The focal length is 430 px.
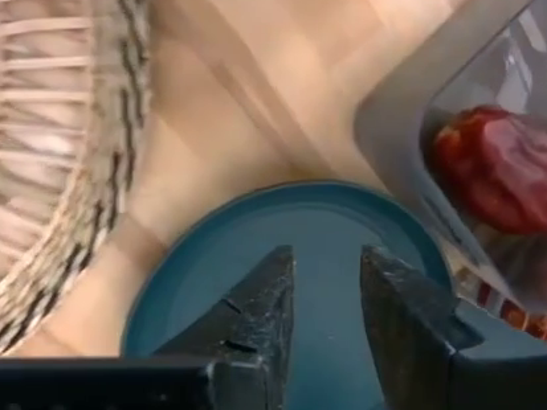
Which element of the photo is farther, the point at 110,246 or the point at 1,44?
the point at 110,246

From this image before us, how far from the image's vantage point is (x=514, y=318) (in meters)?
0.25

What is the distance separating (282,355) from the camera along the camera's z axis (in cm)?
8.6

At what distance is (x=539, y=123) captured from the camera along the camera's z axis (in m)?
0.29

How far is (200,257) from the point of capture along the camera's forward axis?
0.789 feet

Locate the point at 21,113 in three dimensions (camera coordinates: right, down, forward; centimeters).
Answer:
(-12.0, -4.4, 20.9)

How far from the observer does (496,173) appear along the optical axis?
0.22 m

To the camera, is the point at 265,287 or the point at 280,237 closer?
the point at 265,287

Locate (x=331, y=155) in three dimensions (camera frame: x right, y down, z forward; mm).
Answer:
(36, -30, 259)

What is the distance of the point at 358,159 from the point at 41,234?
18.0cm

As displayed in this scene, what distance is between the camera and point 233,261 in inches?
9.71

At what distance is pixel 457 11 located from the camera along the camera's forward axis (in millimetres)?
261

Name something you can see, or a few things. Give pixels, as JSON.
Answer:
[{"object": "clear container", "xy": [509, 131]}]

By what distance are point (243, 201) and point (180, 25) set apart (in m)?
0.10

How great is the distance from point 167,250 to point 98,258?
36 mm

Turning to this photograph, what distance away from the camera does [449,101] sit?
0.875 feet

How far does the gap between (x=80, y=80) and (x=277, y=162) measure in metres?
0.11

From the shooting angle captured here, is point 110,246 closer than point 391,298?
No
